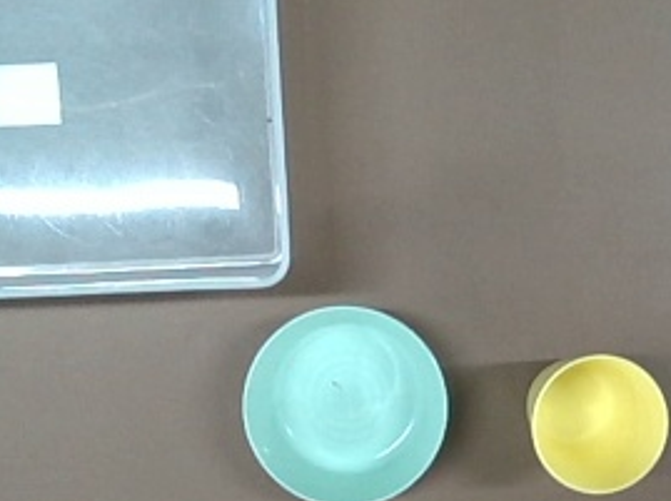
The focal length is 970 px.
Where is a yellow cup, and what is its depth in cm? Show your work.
Pixel: (599, 422)
Endpoints: (583, 358), (616, 491)
Apparent size = √((616 − 583)² + (491 − 358)²) = 137 px
Real size ≈ 8.1 cm
Distance from the camera = focal length × real size ÷ apparent size = 970 × 8.1 ÷ 137 = 57.4 cm
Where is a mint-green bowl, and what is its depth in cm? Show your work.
Pixel: (345, 407)
Endpoints: (243, 406), (450, 406)
Apparent size = 450 − 243 = 207 px
Real size ≈ 12.2 cm
Distance from the camera = focal length × real size ÷ apparent size = 970 × 12.2 ÷ 207 = 57.2 cm
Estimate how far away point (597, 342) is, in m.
0.609
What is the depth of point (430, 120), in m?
0.586
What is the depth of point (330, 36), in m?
0.577
